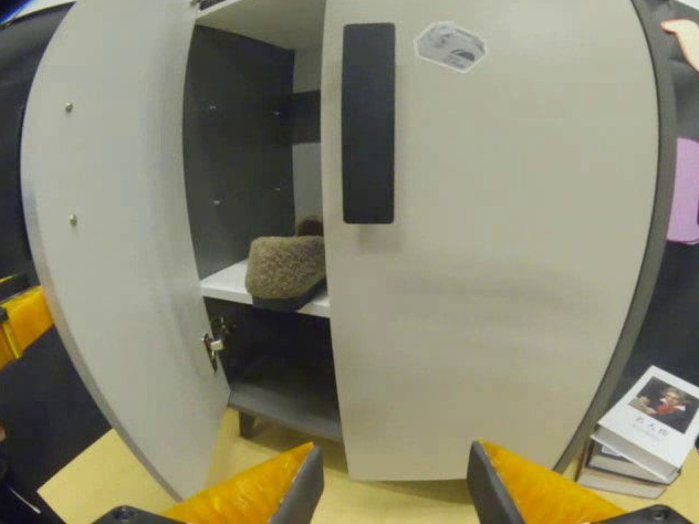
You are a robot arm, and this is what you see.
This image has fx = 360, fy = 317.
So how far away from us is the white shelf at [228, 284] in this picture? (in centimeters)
about 45 centimeters
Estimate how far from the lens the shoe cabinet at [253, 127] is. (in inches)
about 21 inches
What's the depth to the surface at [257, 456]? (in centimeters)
about 49 centimeters
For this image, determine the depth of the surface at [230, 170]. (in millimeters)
about 500 millimeters
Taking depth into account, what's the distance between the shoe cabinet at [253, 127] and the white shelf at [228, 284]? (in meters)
about 0.30 meters
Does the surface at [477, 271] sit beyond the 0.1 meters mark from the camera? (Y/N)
Y
